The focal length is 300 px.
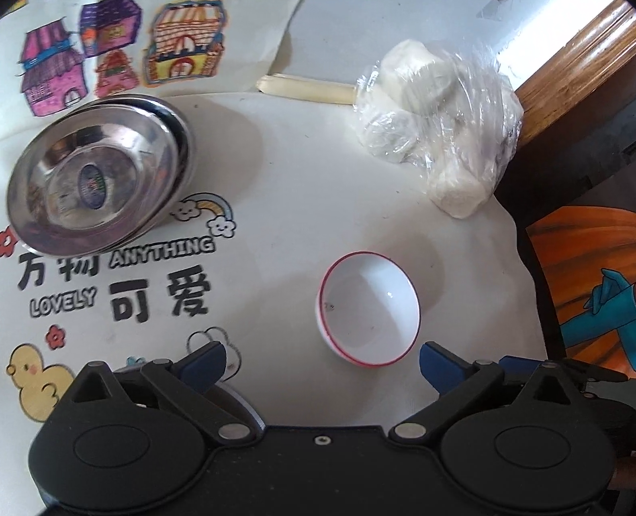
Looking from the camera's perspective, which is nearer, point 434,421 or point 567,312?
point 434,421

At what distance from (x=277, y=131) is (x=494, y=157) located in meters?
0.24

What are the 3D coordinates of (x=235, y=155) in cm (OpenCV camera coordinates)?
(-8.0, -9.9, 27.1)

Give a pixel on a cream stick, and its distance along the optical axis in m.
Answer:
(307, 89), 0.315 m

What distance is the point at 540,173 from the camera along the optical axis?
447 millimetres

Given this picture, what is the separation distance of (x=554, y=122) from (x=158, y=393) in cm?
52.6

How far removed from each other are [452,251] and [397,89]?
19.4cm

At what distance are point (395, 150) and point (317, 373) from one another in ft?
0.83

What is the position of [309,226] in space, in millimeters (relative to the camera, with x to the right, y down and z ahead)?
(-8, -29, 273)

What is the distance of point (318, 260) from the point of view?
26.3 centimetres

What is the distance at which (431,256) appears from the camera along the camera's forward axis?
31.5 cm

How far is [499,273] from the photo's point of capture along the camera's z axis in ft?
1.16

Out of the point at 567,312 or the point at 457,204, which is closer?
the point at 457,204

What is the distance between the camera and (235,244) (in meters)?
0.24

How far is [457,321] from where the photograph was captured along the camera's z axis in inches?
11.69

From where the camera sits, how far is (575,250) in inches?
19.07

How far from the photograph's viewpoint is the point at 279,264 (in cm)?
24.8

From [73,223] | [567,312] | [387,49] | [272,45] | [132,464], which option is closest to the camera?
[132,464]
